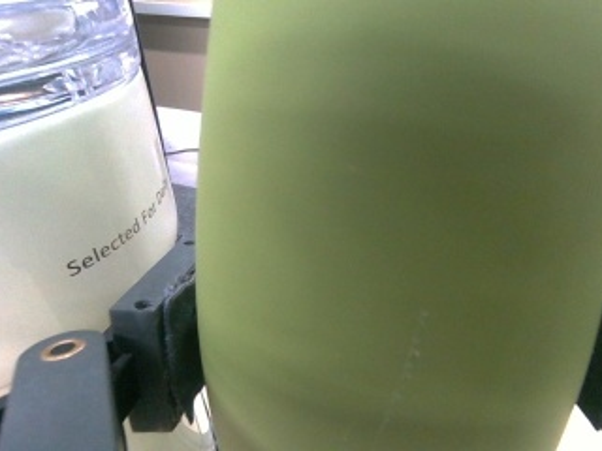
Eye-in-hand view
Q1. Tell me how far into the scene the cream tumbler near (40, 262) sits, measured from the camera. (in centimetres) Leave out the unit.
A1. 9

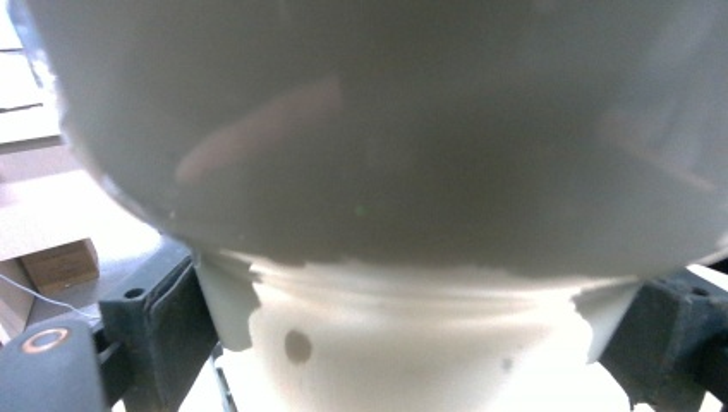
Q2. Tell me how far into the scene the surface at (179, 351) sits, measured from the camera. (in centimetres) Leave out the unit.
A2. 8

